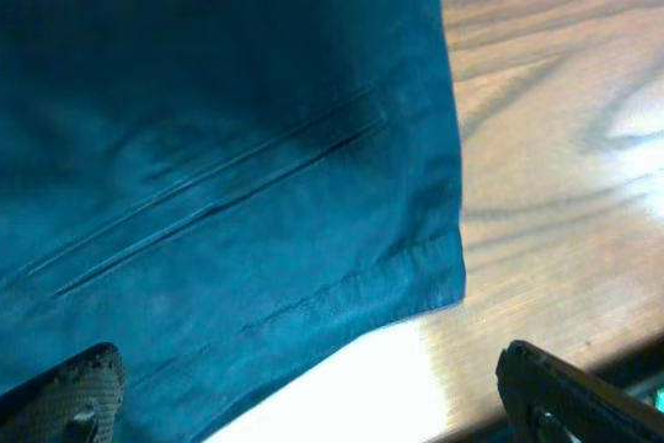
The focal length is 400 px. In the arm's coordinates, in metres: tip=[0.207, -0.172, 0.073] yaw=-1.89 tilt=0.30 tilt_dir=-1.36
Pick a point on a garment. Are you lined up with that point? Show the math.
Garment: pixel (188, 153)
Where the gripper would land: (260, 240)
Offset right in the image ~ -0.027 m
Offset up in the image ~ 0.038 m
Image right, in the arm's axes = (cos(yaw), sin(yaw)) = (cos(-1.89), sin(-1.89)) = (-0.314, -0.949)
Image up, in the arm's axes = (-sin(yaw), cos(yaw)) = (0.949, -0.314)
Move = offset right * image right + offset up * image up = -0.027 * (-0.314, -0.949) + 0.038 * (0.949, -0.314) = (0.045, 0.014) m
New position = tip + move = (0.207, -0.172) + (0.045, 0.014) = (0.252, -0.158) m
Distance to move = sqrt(0.045**2 + 0.014**2) = 0.047 m
Lined up (within 0.02 m)? 0.047 >= 0.02, so no
